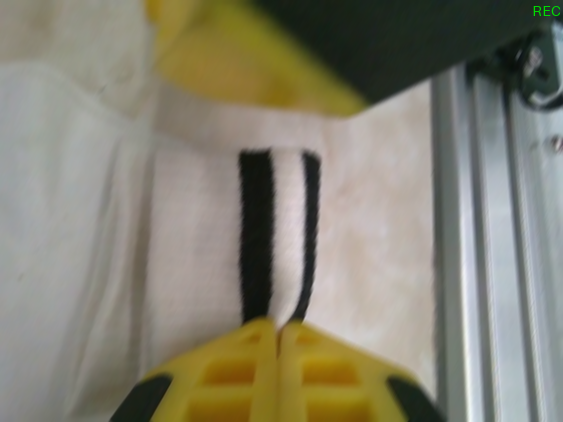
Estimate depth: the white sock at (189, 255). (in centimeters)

9.5

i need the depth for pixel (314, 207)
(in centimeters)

9.9

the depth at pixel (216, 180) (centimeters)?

9.8

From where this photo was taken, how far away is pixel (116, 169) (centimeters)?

10.9

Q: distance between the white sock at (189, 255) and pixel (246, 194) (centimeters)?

2.3

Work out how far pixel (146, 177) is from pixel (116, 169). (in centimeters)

0.9

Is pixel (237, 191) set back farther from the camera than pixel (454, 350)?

no

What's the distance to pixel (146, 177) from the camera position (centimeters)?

11.2

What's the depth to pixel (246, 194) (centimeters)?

9.7

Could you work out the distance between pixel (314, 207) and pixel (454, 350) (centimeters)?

10.2

